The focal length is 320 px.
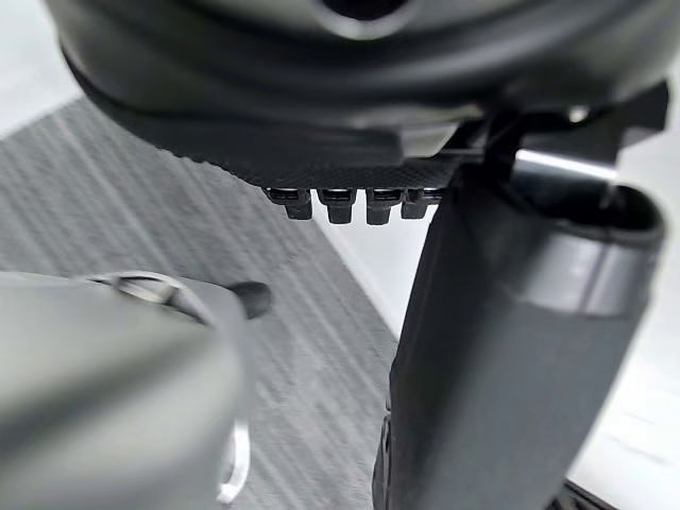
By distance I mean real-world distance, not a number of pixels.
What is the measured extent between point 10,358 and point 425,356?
17.0cm

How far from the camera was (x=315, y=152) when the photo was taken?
0.06 m

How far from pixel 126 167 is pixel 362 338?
1.765 feet

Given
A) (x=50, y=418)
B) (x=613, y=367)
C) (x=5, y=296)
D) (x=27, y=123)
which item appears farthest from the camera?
(x=27, y=123)

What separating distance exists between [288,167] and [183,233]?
0.59 meters

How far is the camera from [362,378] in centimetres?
63.8

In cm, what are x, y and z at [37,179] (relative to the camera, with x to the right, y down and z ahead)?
(-54.3, -15.7, 53.7)

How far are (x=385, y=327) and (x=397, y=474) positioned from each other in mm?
586

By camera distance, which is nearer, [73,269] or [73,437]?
[73,437]

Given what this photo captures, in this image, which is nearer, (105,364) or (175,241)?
(105,364)

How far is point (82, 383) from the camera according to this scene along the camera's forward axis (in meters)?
0.14

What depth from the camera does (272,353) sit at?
0.61m

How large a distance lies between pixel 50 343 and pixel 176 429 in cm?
7.1

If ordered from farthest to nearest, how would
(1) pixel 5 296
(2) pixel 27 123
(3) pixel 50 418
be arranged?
(2) pixel 27 123 → (1) pixel 5 296 → (3) pixel 50 418

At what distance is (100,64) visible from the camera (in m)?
0.05

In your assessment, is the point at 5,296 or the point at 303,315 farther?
the point at 303,315

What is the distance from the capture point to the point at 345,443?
2.049 feet

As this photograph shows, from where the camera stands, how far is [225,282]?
0.59m

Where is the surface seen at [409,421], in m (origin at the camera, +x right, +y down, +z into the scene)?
(0.012, 0.031, 0.066)

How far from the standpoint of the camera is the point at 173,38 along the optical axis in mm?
40

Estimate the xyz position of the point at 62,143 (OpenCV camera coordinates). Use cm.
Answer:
(-50.8, -22.1, 54.7)

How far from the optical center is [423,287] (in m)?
0.06

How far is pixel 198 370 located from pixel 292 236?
445 mm
